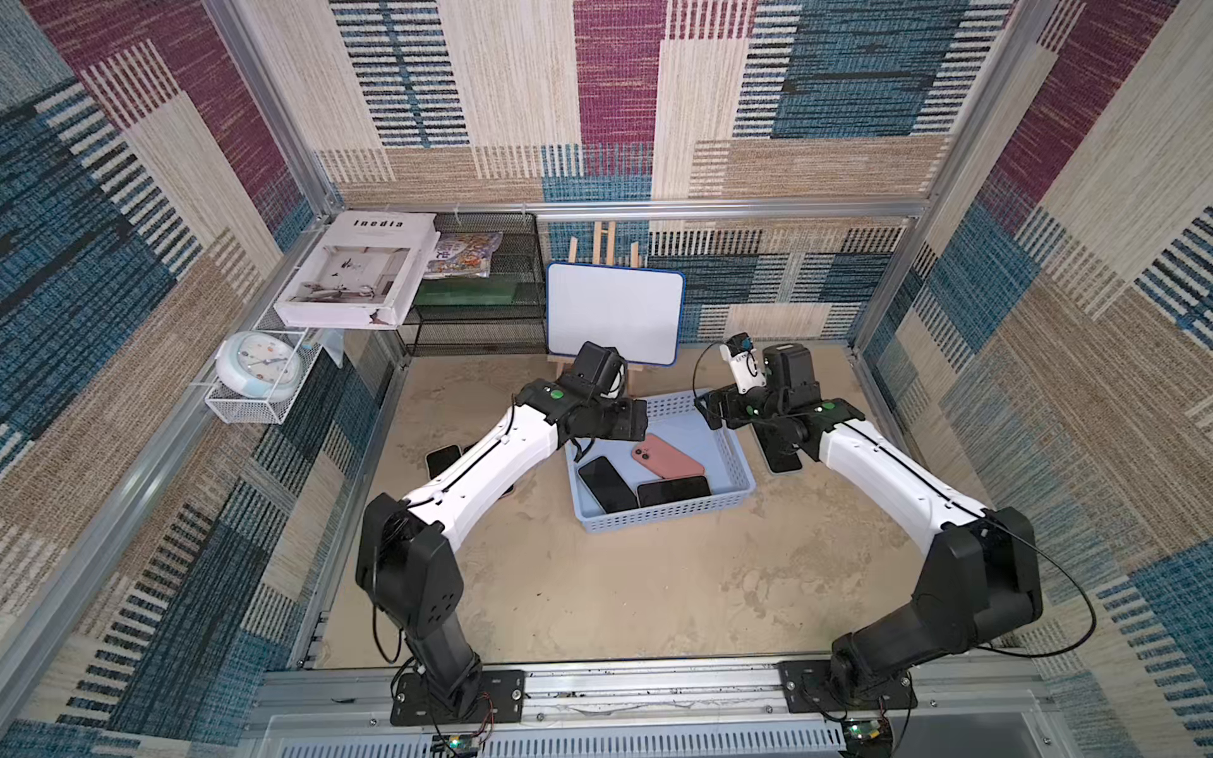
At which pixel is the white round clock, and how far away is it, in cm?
(265, 367), 67.7 cm
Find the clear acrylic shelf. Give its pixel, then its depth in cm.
(256, 411), 67.3 cm
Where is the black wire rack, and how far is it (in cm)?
(500, 312), 117.1 cm
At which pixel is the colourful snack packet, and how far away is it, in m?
(462, 253), 0.865 m
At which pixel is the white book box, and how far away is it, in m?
(367, 268), 0.767 m
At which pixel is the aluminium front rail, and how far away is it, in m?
(959, 707), 0.736 m
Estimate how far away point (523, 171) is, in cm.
90.8
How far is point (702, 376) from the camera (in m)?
1.169
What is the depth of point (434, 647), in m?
0.550
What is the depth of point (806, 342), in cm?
125.2
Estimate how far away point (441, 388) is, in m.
1.152
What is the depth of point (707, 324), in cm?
122.3
